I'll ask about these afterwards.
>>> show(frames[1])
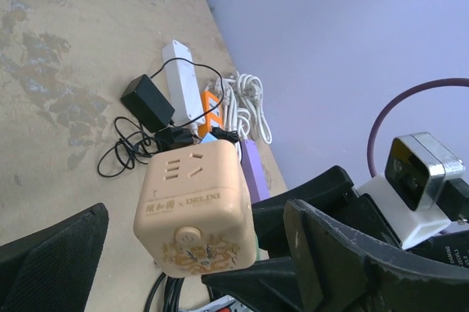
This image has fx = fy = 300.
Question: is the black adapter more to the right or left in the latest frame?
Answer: Left

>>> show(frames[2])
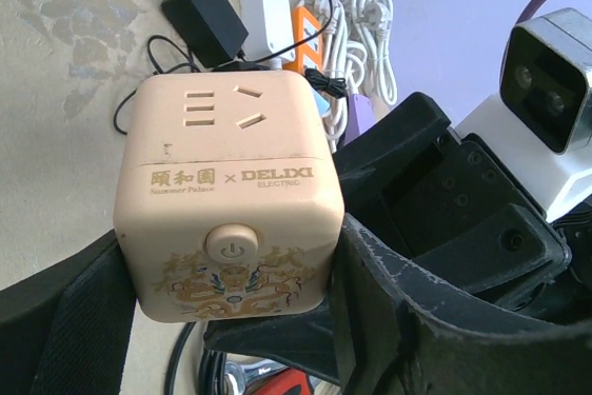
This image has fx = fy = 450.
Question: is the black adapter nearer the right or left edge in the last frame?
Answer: Left

